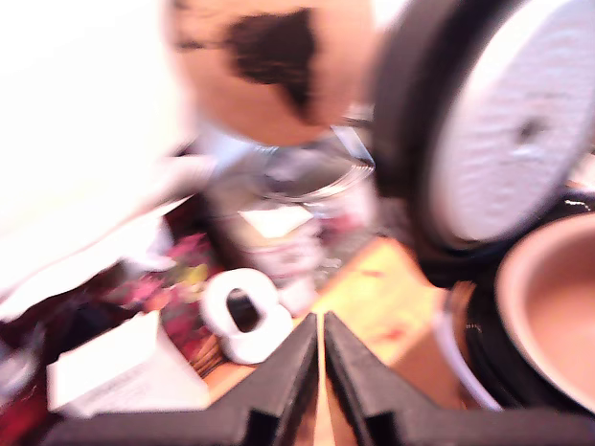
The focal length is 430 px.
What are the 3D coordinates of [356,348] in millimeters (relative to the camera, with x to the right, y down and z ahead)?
(14, 30, 104)

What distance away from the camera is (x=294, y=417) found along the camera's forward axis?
0.088 m

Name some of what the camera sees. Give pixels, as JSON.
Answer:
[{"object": "pot", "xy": [558, 318]}]

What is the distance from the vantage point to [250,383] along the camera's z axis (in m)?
0.090

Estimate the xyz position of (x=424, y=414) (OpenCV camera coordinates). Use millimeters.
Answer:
(17, 26, 58)

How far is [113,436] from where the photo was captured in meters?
0.055

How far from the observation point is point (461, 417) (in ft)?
0.183

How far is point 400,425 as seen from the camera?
2.18 inches

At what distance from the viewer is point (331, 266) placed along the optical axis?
0.592 meters

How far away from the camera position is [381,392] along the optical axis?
0.275ft

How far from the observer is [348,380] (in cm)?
8.9
